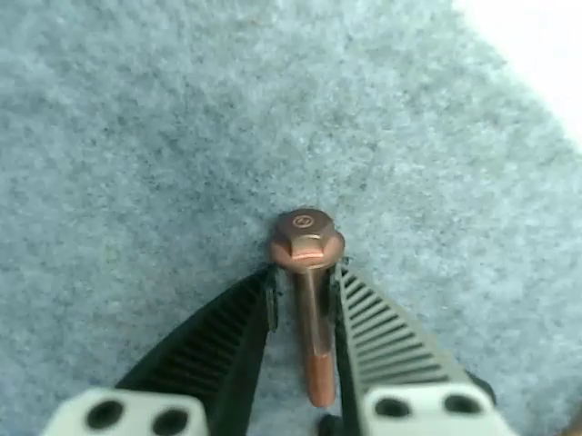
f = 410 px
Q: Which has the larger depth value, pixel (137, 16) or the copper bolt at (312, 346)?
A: The copper bolt at (312, 346)
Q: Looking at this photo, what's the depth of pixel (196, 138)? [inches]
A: Approximately 4.3 inches
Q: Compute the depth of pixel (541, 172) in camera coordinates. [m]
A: Approximately 0.110 meters
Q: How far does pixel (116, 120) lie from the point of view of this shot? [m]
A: Approximately 0.107 meters
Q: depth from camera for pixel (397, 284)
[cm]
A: Approximately 12.6 centimeters
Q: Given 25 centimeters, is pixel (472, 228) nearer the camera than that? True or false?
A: True
